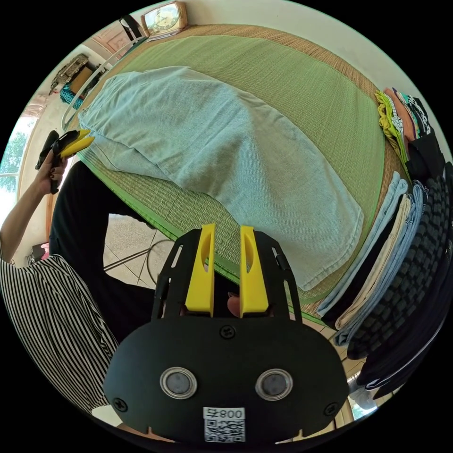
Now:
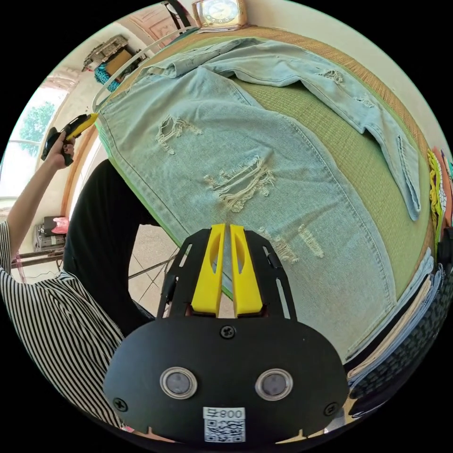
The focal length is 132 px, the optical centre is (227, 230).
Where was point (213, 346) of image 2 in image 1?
on the gripper
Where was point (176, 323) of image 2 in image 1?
on the gripper
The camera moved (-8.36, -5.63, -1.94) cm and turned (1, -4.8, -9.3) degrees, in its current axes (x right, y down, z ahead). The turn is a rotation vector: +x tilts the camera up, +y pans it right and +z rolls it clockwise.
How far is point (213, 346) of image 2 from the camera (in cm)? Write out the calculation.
Same point in image 1: it moves with the camera, so can't triangulate
Depth ~ 4.0 cm
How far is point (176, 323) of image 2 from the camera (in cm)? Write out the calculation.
Same point in image 1: it moves with the camera, so can't triangulate
Depth ~ 4.6 cm
